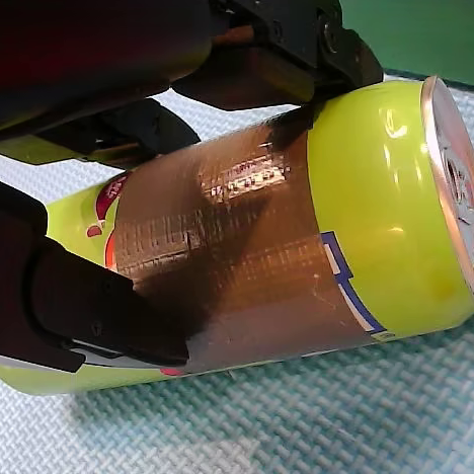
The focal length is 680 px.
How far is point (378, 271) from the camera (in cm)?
13.2
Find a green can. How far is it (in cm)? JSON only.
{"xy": [327, 228], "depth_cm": 13.2}
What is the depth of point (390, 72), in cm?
23.5
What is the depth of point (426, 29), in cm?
19.7
